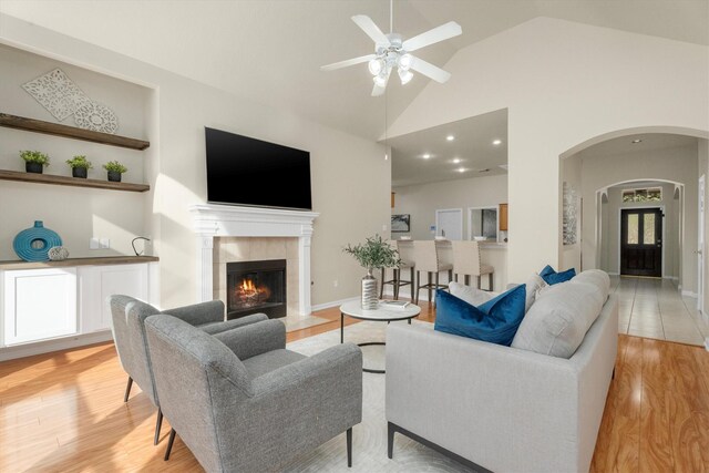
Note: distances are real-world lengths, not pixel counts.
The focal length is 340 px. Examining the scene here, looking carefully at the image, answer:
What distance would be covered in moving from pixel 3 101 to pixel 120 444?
345 centimetres

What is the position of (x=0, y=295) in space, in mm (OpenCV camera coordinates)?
(-3016, 500, 2928)

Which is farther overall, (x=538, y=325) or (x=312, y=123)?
(x=312, y=123)

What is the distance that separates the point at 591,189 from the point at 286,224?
6613mm

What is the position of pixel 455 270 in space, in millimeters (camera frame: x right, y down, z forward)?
(1556, 527, 5273)

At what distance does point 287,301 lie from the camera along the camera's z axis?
496 centimetres

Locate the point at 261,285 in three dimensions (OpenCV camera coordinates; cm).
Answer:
(-129, 68, 477)

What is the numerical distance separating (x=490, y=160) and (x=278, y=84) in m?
4.99

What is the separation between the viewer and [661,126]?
147 inches

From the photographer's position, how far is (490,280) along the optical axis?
5375 mm

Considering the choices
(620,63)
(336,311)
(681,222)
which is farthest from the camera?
(681,222)

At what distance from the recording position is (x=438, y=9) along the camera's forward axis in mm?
4180

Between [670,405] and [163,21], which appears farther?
[163,21]

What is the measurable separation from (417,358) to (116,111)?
4.27 metres

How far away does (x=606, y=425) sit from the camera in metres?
2.17

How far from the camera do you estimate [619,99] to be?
3938 millimetres

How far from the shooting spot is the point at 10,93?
3318 millimetres

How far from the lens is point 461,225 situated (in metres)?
9.62

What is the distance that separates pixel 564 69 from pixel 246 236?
14.8ft

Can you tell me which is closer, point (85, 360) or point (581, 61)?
point (85, 360)

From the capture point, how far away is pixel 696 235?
625cm

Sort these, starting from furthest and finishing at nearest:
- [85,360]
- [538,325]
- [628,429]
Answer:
1. [85,360]
2. [628,429]
3. [538,325]

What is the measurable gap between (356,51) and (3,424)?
15.7 ft
